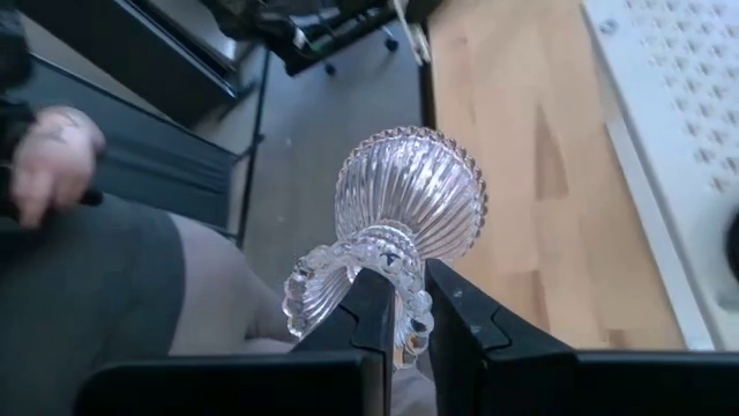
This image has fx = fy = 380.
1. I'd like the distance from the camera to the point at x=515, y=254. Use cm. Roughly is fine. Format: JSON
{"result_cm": 38}
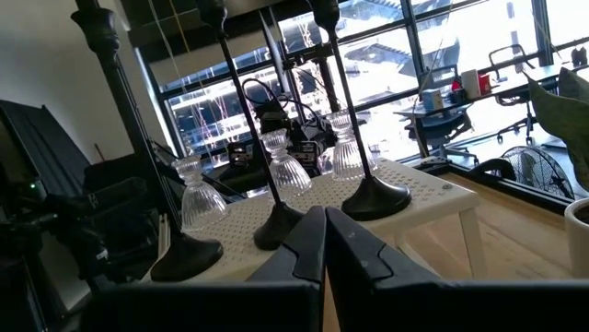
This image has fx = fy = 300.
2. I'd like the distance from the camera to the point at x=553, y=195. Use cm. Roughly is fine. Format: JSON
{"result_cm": 50}
